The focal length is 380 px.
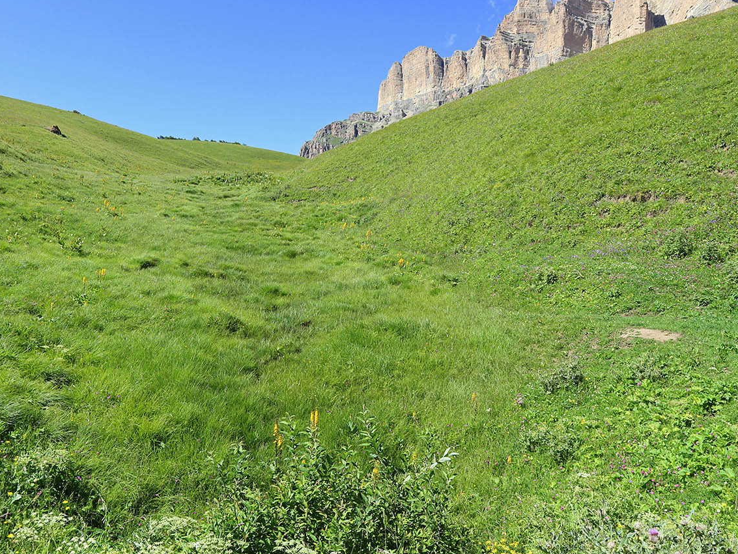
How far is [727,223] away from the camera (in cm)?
1419

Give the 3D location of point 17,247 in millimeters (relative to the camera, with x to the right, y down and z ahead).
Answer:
(-10527, -869, 10326)

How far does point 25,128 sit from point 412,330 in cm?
5142

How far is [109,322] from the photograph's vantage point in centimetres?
790

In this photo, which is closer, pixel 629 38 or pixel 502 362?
pixel 502 362

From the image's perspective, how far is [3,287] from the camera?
25.6ft

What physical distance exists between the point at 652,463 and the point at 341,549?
456 centimetres

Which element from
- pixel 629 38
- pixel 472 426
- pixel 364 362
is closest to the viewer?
pixel 472 426

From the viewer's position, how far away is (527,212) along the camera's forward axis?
19499 mm

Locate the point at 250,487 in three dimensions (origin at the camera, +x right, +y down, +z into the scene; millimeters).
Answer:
(-1675, 2916, 5137)

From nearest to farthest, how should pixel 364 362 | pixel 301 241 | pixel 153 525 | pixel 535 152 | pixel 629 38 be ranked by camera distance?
1. pixel 153 525
2. pixel 364 362
3. pixel 301 241
4. pixel 535 152
5. pixel 629 38

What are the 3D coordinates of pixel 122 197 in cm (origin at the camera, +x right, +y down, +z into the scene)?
(-1550, -494, 2225)

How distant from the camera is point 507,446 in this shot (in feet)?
22.3

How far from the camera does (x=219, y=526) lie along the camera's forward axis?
3519 mm

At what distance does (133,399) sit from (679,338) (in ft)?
36.8

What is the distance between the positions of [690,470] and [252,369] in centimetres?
711

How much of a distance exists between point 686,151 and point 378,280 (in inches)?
588

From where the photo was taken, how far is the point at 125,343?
23.4 ft

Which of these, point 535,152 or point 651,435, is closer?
point 651,435

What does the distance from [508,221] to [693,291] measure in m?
8.76

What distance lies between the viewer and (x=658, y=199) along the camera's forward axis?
16.8 m

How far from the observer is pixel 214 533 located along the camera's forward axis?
11.1 ft
